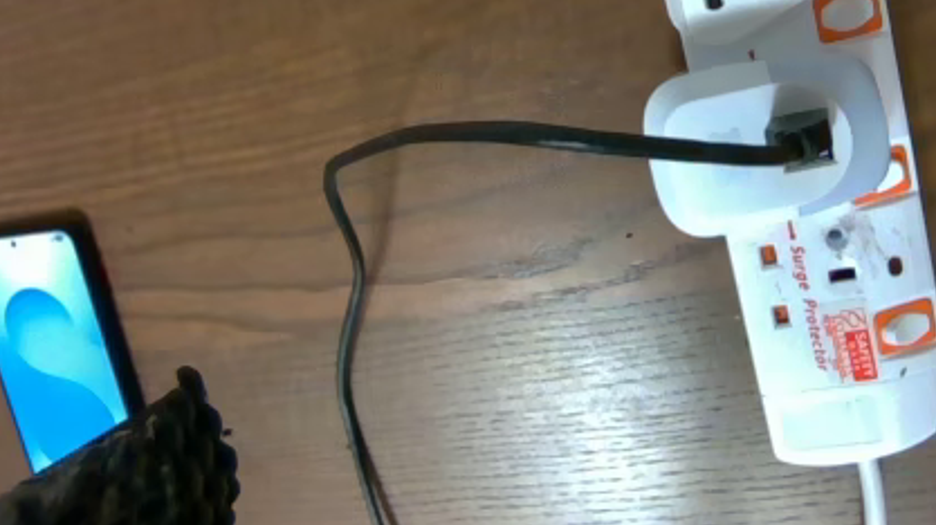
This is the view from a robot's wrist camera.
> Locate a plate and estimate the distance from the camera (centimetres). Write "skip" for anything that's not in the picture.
skip
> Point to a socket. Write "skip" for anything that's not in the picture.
804,185
